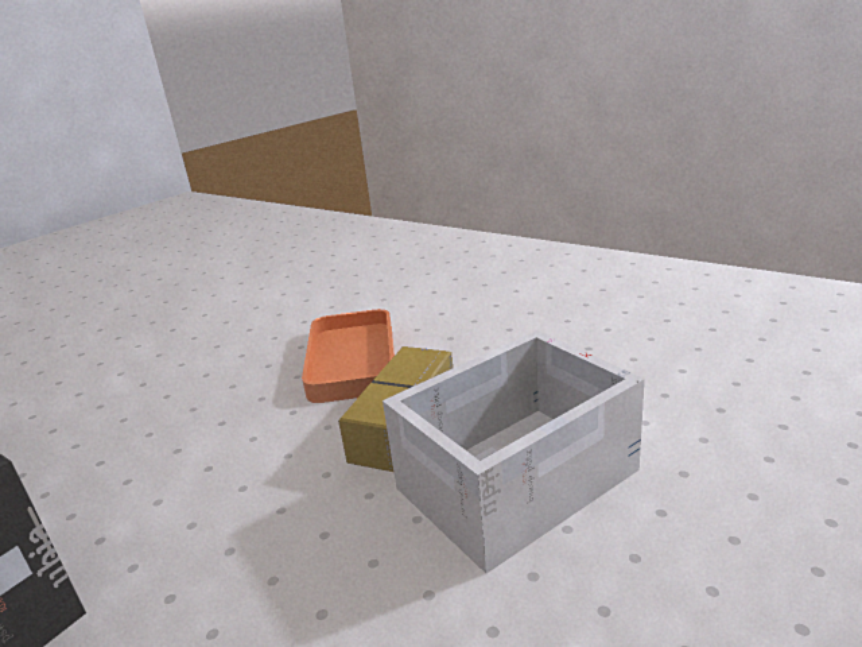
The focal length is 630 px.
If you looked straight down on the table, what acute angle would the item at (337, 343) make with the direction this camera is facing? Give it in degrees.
3 deg

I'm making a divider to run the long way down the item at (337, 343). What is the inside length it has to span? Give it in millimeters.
67 millimeters

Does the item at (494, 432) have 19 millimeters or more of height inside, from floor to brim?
yes

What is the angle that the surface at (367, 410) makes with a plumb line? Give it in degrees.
90 deg

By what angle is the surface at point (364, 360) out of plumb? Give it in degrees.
90 deg

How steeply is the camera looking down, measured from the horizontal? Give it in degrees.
26 deg

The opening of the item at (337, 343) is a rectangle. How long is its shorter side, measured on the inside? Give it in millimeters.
38 millimeters

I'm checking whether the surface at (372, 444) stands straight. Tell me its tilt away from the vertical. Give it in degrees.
0 deg

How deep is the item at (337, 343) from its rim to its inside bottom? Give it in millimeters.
8 millimeters

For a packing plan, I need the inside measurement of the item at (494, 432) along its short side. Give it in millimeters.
41 millimeters

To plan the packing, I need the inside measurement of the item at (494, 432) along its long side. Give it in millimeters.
61 millimeters

